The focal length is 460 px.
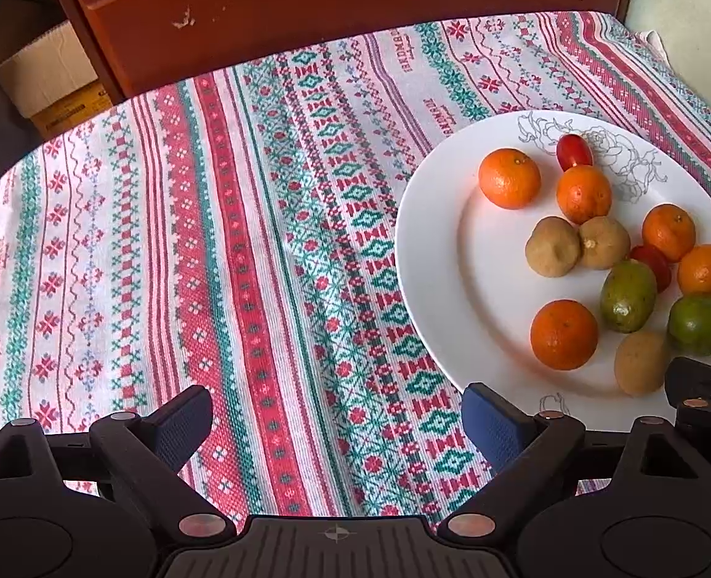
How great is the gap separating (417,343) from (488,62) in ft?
0.718

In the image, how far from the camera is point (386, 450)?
0.184 m

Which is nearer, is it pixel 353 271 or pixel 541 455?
pixel 541 455

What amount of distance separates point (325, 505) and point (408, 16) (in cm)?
31.4

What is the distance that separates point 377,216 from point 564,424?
0.526ft

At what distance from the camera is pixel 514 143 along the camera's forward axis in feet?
0.810

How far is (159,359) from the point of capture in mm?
209

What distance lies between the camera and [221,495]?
0.178m

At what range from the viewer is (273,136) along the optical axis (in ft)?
0.901

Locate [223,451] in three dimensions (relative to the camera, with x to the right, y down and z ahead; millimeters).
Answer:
(-57, 72, 188)

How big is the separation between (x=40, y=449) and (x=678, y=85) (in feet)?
1.395

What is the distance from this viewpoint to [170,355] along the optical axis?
8.28 inches

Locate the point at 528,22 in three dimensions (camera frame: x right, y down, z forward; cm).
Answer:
(13.9, -21.0, 30.2)

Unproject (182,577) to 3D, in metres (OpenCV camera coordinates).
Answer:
(-0.022, 0.038, 0.048)

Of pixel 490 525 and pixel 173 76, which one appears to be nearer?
pixel 490 525

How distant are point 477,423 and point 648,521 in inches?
2.83

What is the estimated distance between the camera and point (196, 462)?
0.608 feet

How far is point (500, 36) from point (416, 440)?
29.8cm

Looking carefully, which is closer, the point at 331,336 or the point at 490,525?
the point at 490,525

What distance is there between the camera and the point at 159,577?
0.159 ft

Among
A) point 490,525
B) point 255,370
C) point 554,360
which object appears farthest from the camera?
point 255,370

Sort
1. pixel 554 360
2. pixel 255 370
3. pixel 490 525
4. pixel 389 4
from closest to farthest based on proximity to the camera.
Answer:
pixel 490 525, pixel 554 360, pixel 255 370, pixel 389 4

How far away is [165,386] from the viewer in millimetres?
205
